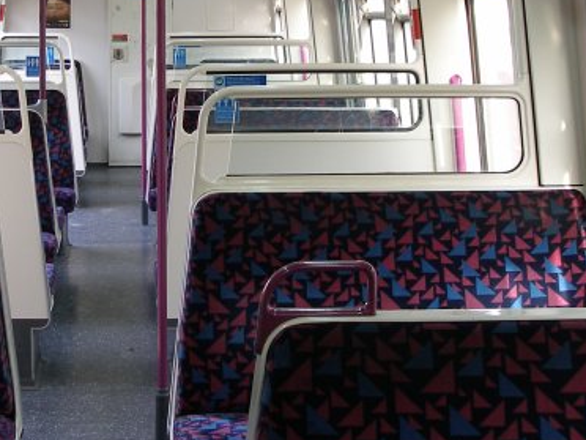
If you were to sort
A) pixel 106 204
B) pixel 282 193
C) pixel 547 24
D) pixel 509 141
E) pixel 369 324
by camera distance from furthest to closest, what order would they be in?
1. pixel 106 204
2. pixel 509 141
3. pixel 547 24
4. pixel 282 193
5. pixel 369 324

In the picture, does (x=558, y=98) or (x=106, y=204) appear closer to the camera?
(x=558, y=98)

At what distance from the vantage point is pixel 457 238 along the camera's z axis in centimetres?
372

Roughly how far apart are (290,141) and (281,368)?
10.4 feet

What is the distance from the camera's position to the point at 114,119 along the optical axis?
487 inches

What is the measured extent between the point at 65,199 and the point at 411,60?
3265mm

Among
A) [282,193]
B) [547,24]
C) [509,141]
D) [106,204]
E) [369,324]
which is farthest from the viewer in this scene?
[106,204]

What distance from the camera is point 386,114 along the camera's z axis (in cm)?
568

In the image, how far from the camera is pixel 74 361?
544 centimetres

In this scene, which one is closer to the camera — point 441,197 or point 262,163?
point 441,197

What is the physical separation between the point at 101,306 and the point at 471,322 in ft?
15.8

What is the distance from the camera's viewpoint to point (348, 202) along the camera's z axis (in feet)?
11.8

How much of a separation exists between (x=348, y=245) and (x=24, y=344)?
2.41 m

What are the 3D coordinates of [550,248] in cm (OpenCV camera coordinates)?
(98, 10, 396)

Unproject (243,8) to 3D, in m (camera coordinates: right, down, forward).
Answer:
(-0.60, -2.57, 11.93)

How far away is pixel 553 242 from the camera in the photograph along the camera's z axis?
13.0 feet

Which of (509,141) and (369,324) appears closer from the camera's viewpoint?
(369,324)

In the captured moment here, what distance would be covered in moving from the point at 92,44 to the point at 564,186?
352 inches

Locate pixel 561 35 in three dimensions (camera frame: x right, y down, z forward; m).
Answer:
(1.17, -0.81, 4.46)

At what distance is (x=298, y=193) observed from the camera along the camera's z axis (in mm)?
3516

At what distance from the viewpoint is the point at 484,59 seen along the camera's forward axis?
5.55 meters

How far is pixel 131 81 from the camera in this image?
12.3 meters

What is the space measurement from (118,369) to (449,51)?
2544mm
